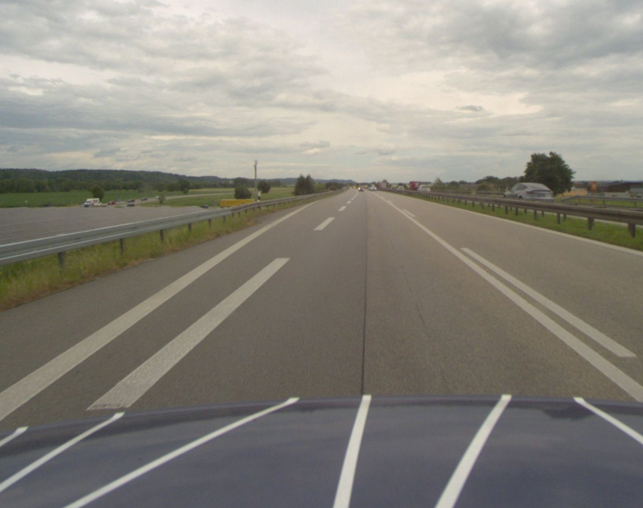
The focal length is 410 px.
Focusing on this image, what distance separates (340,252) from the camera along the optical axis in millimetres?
10434

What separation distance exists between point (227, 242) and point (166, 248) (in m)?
2.21

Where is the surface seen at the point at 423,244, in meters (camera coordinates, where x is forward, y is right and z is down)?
(11.02, 2.79, -0.26)

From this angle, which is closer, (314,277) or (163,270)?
(314,277)

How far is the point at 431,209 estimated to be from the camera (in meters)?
24.4

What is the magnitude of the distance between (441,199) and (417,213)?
1581 centimetres

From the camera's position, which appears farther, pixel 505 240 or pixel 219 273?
pixel 505 240

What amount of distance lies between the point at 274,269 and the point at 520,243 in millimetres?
6293

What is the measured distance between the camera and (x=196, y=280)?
26.4 ft

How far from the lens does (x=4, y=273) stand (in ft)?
22.6

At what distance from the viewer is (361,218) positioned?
2015cm

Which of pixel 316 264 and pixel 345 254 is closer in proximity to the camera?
pixel 316 264

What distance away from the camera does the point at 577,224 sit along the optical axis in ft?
44.2

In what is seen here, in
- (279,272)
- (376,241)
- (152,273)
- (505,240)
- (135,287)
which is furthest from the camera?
(376,241)

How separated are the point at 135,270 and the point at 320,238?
227 inches

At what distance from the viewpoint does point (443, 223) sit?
53.3ft

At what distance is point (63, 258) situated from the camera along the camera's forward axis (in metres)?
8.03

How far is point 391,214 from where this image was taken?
2170cm

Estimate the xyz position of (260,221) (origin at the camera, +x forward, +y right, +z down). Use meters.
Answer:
(20.84, -2.89, -1.66)

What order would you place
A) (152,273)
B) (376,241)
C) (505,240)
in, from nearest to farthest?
1. (152,273)
2. (505,240)
3. (376,241)

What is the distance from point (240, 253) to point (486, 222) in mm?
9774

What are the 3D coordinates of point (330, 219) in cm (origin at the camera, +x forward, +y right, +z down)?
(2067, 54, -176)

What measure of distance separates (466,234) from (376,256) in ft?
14.0
